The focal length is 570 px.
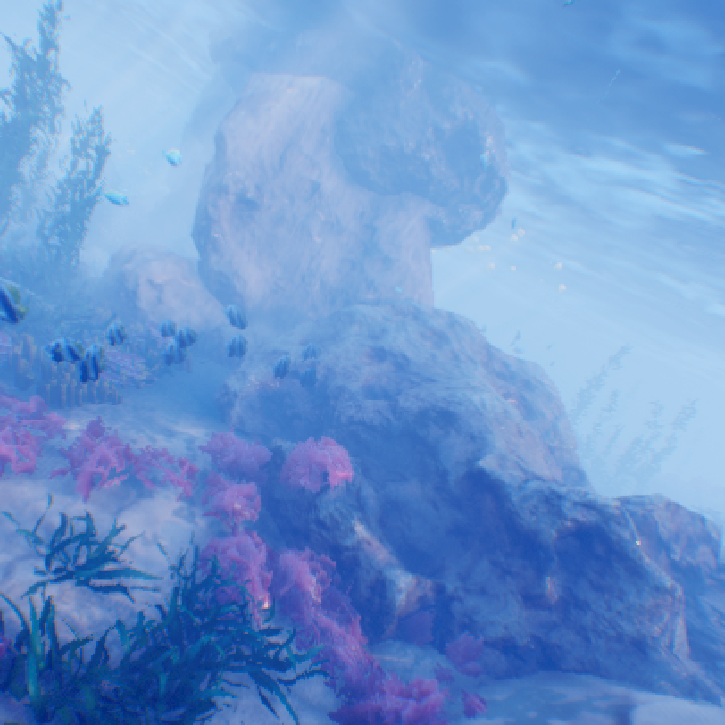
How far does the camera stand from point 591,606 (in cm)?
870

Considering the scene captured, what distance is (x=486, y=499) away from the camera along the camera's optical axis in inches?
393

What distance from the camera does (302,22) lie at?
2263cm

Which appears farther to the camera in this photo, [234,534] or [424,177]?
[424,177]

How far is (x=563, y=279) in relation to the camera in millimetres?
48629

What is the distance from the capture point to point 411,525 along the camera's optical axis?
1070 cm

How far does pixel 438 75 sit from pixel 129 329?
13.7 meters

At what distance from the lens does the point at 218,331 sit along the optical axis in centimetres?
1731

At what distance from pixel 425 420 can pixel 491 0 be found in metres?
10.8

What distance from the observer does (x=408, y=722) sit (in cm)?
699

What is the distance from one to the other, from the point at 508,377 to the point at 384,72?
1148 cm

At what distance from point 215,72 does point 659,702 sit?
36.3 m

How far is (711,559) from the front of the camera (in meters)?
10.8

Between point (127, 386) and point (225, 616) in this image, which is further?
point (127, 386)

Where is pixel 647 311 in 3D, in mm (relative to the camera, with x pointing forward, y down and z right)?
(44536, -3516, 20953)

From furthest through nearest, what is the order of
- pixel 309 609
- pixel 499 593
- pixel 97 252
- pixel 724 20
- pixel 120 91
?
1. pixel 120 91
2. pixel 97 252
3. pixel 724 20
4. pixel 499 593
5. pixel 309 609

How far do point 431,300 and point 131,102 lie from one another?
73699 mm

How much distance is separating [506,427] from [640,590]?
4398mm

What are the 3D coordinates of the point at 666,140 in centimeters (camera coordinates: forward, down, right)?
(1800, -635, 878)

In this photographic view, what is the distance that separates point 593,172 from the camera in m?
23.1

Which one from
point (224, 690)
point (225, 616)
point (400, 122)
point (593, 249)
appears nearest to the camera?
point (224, 690)

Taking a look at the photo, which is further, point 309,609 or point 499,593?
point 499,593

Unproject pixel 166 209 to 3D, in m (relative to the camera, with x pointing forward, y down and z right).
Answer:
(35.10, -9.17, -12.02)
